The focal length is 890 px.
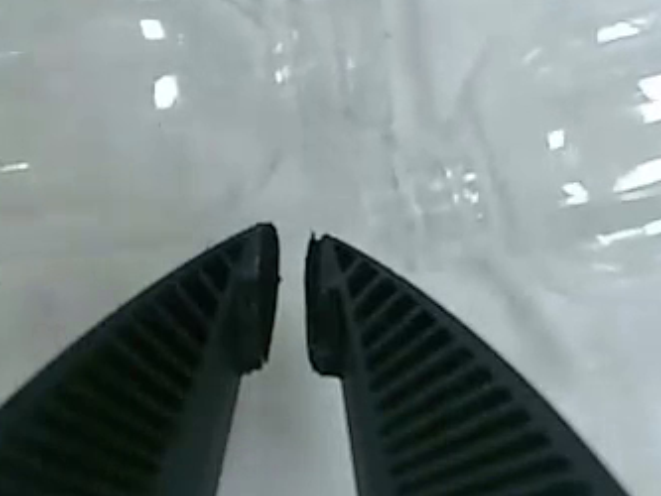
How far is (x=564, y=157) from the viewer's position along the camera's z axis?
0.14m

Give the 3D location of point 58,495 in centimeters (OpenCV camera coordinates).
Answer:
(-2.6, 2.4, 8.9)

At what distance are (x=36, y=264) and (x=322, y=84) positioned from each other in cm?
5.4

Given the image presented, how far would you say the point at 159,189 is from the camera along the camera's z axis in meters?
0.14

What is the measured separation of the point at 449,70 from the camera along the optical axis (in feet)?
0.46

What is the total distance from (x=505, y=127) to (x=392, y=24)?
0.02 metres

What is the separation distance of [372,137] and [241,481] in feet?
0.19

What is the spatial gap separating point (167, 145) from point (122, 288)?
24mm

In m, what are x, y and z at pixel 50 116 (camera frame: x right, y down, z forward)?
(-0.044, -0.021, 0.140)

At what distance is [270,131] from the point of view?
0.14 m

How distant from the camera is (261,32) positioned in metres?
0.14

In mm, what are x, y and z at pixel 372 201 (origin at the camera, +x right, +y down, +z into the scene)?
(7, -7, 140)

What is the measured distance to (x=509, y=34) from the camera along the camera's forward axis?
139 mm

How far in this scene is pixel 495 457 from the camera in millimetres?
95

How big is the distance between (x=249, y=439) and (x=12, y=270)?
0.05 m

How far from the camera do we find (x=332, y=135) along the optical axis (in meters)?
0.14

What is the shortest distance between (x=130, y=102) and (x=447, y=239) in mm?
54

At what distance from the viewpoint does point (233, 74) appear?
0.14 meters
